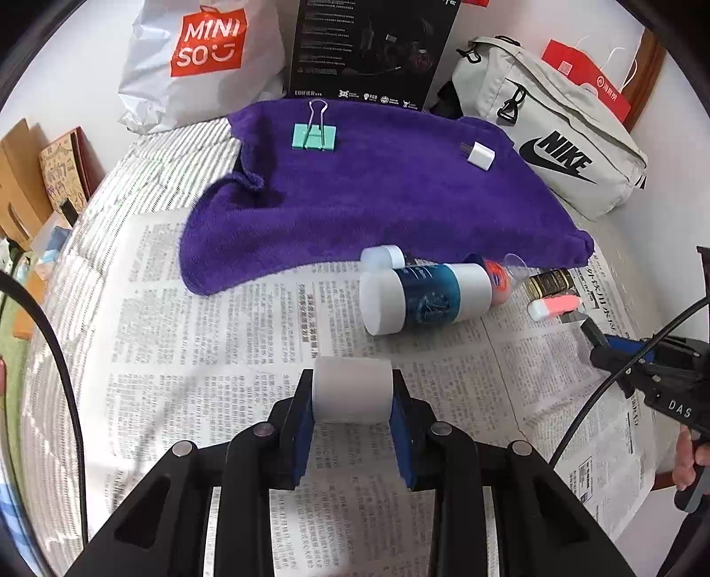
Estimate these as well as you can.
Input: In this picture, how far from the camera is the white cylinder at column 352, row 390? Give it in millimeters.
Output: 96
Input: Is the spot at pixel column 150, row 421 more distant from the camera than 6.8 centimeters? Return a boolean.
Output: true
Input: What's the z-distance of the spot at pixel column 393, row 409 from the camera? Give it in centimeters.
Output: 9.4
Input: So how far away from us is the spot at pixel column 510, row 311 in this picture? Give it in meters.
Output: 0.185
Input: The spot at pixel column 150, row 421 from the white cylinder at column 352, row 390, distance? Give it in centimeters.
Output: 11.5
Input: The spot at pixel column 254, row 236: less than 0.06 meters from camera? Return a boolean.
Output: false
